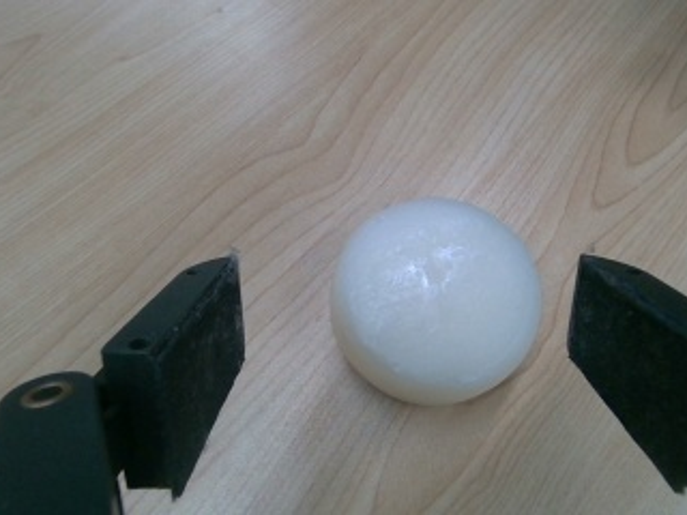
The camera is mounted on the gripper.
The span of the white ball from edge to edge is 6.2 centimetres.
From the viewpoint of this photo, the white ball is 13.5 centimetres away.
